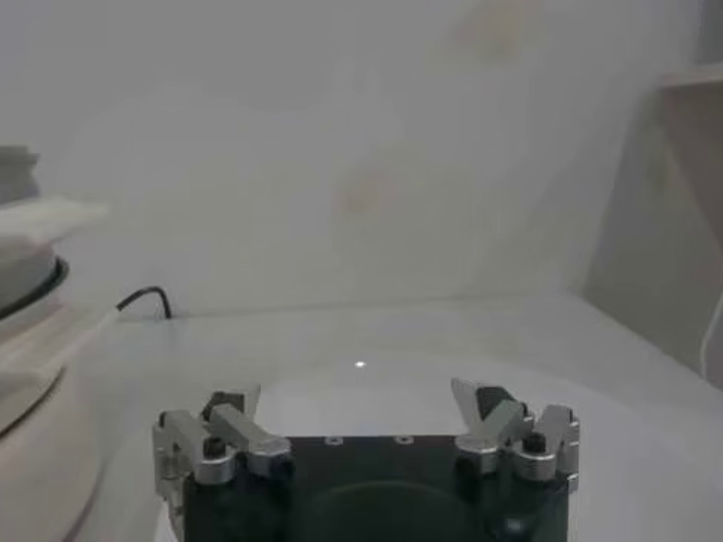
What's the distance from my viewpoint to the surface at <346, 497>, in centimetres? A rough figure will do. about 13 centimetres
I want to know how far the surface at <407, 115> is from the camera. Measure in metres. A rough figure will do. about 0.57 metres
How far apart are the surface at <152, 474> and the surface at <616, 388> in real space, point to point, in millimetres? about 373 millimetres
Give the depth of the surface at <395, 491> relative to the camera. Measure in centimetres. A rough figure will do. about 14 centimetres
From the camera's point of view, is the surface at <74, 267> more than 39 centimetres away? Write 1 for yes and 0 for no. 1
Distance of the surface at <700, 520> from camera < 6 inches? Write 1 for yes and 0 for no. 0
